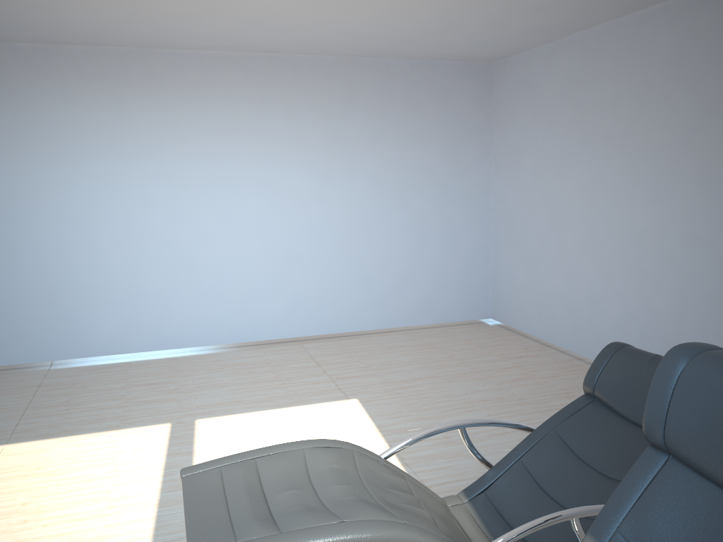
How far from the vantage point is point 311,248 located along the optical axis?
657 cm

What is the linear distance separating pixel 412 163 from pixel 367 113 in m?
0.73

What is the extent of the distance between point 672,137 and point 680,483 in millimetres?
3709

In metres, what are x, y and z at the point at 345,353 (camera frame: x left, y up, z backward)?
(0.16, -0.81, -6.16)

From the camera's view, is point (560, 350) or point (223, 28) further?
point (560, 350)

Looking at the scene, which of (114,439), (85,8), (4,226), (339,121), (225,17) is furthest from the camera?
(339,121)

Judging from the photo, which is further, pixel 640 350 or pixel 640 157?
pixel 640 157

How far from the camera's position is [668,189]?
184 inches

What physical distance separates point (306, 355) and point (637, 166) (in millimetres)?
3386

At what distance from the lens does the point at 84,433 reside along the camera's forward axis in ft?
14.1

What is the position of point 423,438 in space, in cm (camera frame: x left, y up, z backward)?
(-26, -70, -261)

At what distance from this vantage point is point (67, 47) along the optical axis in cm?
563

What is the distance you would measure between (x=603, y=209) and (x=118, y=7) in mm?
4136

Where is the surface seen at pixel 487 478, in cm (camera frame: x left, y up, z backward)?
(-53, -87, -264)

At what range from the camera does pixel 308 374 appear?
5.52 meters

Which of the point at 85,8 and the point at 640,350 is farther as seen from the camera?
the point at 85,8

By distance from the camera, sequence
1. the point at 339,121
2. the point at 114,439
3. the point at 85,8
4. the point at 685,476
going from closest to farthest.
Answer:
the point at 685,476 → the point at 114,439 → the point at 85,8 → the point at 339,121

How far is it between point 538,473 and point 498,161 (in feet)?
16.2

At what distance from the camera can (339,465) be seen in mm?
2251

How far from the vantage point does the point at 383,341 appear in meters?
6.58

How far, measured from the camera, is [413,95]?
6689 millimetres

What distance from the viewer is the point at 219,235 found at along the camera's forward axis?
20.5ft

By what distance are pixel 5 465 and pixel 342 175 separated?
4028mm
